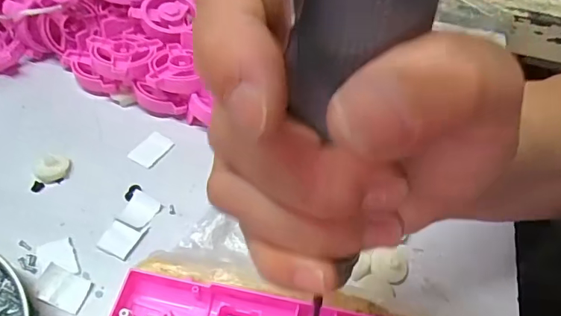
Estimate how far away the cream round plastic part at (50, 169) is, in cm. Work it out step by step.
Edges: (34, 168), (70, 167)
Real span: about 2.5 cm
Span in the image = sqrt((70 - 34)^2 + (168 - 167)^2) = 36 px
Focal length: about 470 px
Distance = focal length * real span / span in the image = 470 * 2.5 / 36 = 32.6 cm
